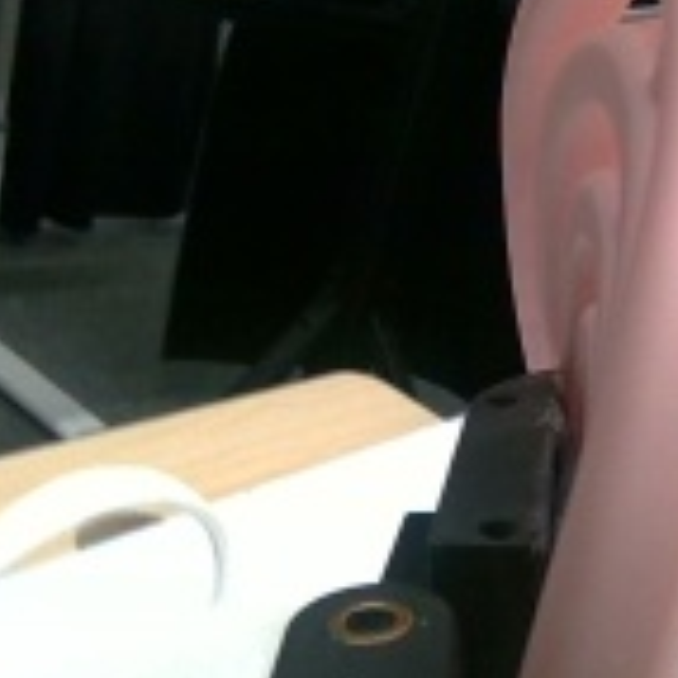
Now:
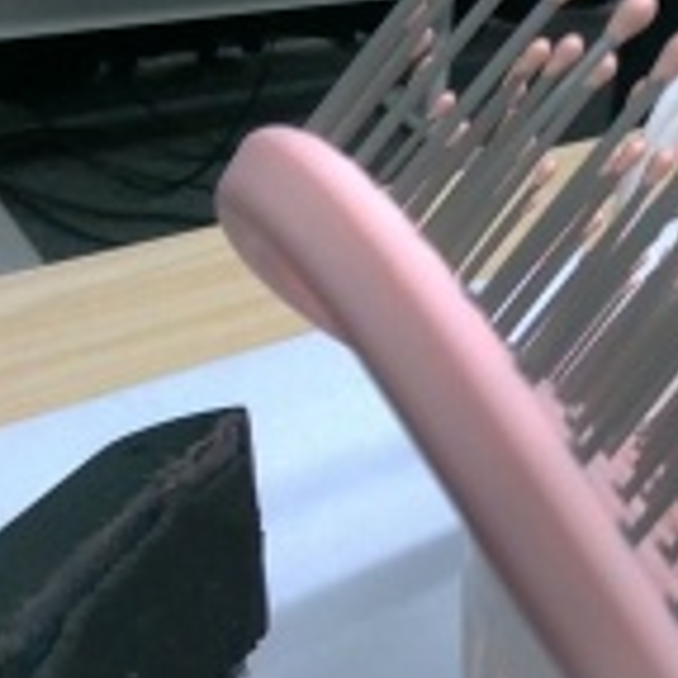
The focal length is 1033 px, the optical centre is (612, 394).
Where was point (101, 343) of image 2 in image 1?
out of view
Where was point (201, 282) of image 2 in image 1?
out of view
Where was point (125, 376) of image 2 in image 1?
out of view
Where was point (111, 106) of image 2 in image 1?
out of view
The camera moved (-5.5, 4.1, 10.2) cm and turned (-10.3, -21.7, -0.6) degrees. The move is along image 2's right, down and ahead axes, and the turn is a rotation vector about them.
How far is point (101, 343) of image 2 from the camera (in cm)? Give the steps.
Same point in image 1: out of view, so can't triangulate
Depth by eye ≈ 32.1 cm
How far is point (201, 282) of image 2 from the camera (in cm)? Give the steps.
Same point in image 1: out of view, so can't triangulate
Depth by eye ≈ 35.2 cm
